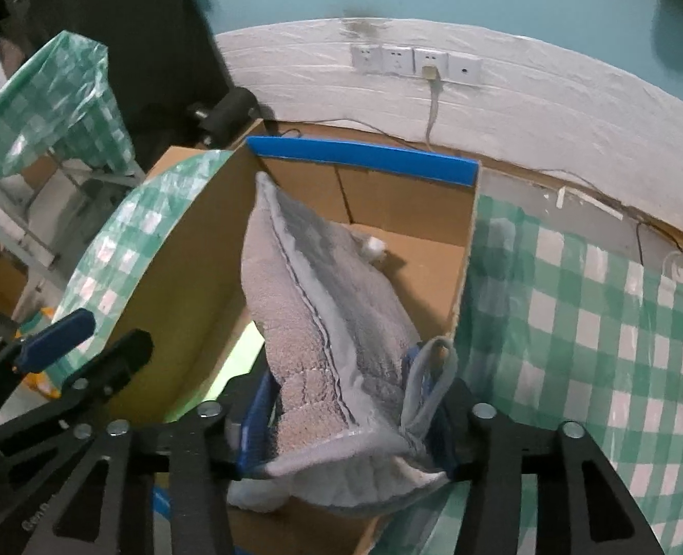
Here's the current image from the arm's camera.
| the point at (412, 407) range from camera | 8.0 centimetres |
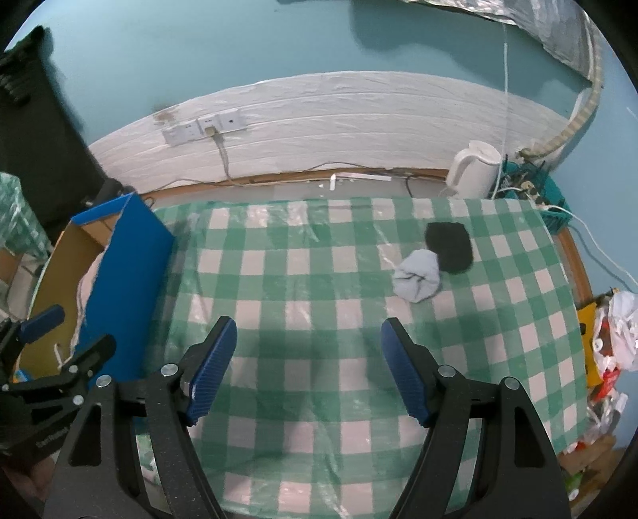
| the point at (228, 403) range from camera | 22.5 centimetres |
